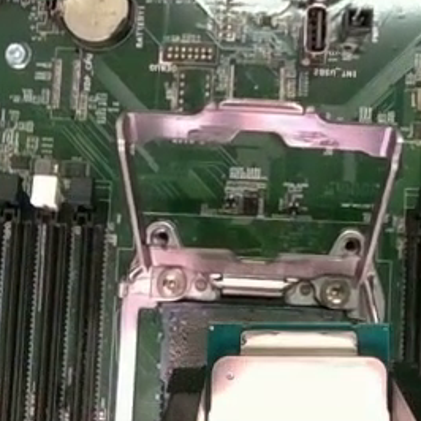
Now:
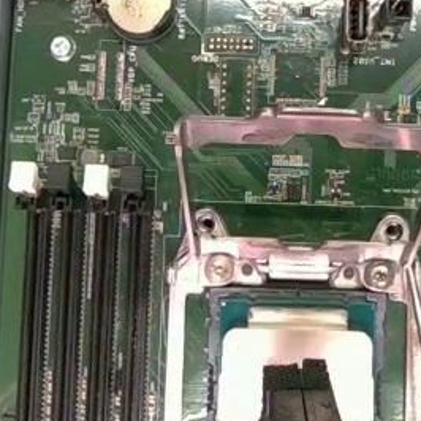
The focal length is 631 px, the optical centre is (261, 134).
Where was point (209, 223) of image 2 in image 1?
[163, 236]
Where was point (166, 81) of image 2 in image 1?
[123, 91]
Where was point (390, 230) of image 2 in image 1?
[349, 245]
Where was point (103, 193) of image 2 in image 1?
[52, 205]
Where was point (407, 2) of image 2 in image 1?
[368, 13]
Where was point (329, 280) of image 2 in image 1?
[285, 297]
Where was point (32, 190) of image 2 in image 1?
out of view
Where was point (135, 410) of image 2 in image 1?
out of view
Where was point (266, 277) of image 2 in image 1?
[220, 293]
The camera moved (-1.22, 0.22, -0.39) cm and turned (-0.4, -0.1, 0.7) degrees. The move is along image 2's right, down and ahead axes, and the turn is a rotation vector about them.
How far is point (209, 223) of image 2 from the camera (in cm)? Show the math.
Match in image 1: (163, 236)
Lens distortion: small
Corrected for the turn = (163, 236) rotated by (0.4, 0.1, -0.7) degrees = (165, 233)
Shift in x = 165 - 209 = -44 px
Pixels from centre = 165 - 261 = -96 px
Depth = (focal length * move right - pixels from centre * move ahead) / shift = (631 * (-1.22) - (-96) * (-0.39)) / (-44) = (-769.82 - 37.44) / (-44) = -807.26 / (-44) = 18.3 cm
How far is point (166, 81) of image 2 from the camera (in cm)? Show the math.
Match in image 1: (123, 91)
Lens distortion: small
Corrected for the turn = (123, 91) rotated by (0.4, 0.1, -0.7) degrees = (124, 88)
Shift in x = 124 - 166 = -42 px
Pixels from centre = 124 - 261 = -137 px
Depth = (focal length * move right - pixels from centre * move ahead) / shift = (631 * (-1.22) - (-137) * (-0.39)) / (-42) = (-769.82 - 53.43) / (-42) = -823.25 / (-42) = 19.6 cm
